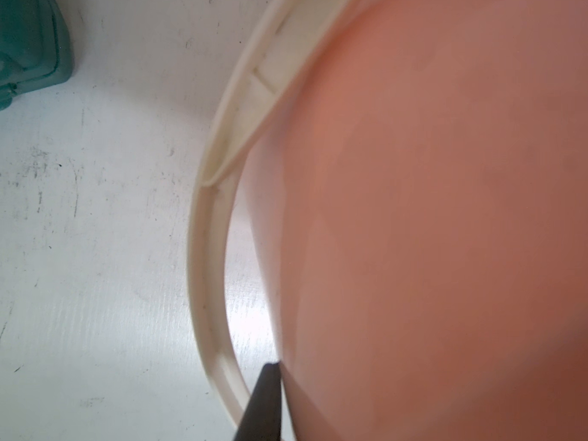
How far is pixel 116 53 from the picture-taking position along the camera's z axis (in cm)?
19.8

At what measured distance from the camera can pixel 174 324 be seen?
0.780 feet

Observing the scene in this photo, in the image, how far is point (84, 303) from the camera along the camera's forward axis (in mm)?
221

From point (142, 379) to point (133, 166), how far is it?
6.38 inches

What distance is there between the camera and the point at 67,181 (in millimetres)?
204

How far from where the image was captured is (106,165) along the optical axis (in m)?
0.208

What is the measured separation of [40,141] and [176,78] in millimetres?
100

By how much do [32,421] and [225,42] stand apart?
30.9 centimetres

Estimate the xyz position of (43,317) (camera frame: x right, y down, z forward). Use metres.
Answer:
(-0.185, 0.067, 0.216)

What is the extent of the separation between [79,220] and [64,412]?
14.6cm

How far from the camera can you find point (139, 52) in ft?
0.658

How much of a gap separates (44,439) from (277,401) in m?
0.271

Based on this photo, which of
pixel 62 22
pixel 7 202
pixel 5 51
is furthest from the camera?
pixel 7 202

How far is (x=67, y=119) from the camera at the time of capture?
0.198 m

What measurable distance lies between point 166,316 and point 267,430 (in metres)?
0.195

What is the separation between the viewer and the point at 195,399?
9.96 inches

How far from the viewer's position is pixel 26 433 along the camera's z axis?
227mm

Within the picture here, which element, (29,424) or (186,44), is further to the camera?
(29,424)

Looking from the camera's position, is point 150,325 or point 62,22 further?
point 150,325

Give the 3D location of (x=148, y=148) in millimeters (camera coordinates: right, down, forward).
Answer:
(-107, -49, 212)

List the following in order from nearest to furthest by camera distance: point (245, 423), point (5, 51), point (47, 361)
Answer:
point (245, 423)
point (5, 51)
point (47, 361)

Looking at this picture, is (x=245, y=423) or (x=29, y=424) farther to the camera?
(x=29, y=424)

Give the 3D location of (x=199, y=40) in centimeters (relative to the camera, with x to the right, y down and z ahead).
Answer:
(-6.8, -12.2, 20.7)
